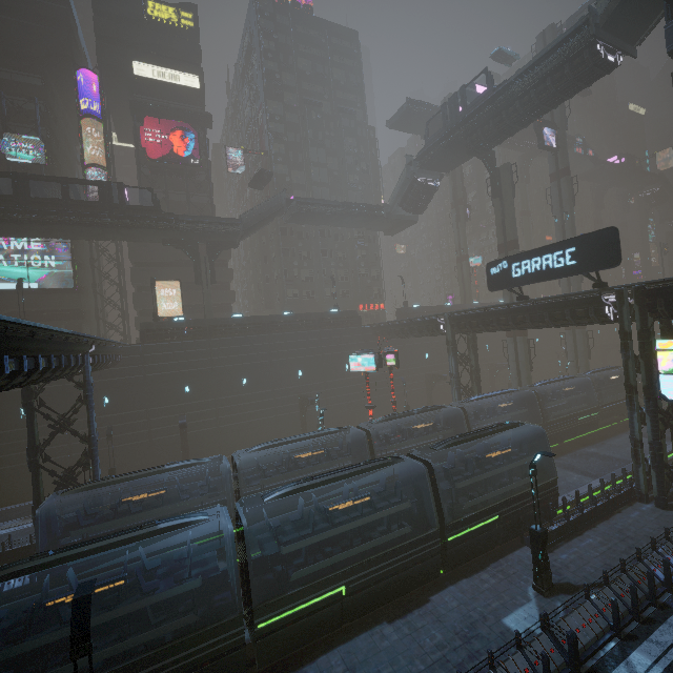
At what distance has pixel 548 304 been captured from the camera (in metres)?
21.9

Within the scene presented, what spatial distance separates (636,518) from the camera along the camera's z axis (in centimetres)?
1738

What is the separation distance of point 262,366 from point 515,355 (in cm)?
2689

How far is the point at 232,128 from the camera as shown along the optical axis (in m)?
68.3

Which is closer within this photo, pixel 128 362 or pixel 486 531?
pixel 486 531

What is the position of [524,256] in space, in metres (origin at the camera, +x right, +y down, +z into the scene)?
(11.60, -4.97, 20.80)

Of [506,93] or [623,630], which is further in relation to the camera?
[506,93]

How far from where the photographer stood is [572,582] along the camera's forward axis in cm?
1367

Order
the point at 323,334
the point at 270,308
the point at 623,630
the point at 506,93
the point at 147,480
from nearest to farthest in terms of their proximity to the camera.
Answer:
the point at 623,630 < the point at 147,480 < the point at 506,93 < the point at 323,334 < the point at 270,308

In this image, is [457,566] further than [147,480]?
No

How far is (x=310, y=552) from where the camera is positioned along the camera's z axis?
577 inches

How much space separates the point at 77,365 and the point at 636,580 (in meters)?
25.7

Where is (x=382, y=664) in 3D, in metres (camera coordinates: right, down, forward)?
(1.50, 10.74, 11.03)

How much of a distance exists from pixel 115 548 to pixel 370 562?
884cm

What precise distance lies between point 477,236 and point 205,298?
62.0 m

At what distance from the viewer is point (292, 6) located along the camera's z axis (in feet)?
176

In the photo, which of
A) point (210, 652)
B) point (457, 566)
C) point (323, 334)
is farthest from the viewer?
point (323, 334)

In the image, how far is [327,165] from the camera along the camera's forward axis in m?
53.2

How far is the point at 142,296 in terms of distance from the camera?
134ft

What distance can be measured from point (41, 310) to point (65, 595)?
39.6 meters

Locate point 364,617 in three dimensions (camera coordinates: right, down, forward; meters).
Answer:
(1.16, 11.73, 14.03)

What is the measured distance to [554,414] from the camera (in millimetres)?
29156

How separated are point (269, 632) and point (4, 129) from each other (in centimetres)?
5072
